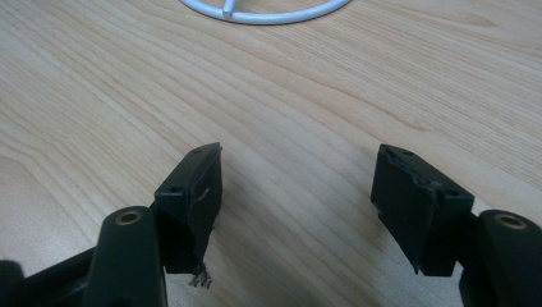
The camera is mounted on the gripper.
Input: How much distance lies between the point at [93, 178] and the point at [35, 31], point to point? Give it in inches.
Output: ~4 inches
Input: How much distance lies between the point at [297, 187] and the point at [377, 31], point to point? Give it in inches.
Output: ~4 inches
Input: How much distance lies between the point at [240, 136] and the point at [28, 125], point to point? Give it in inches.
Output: ~4 inches
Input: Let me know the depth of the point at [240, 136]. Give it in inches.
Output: ~5 inches
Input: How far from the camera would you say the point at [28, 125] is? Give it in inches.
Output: ~5 inches
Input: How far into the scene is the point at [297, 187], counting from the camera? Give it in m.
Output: ~0.11 meters
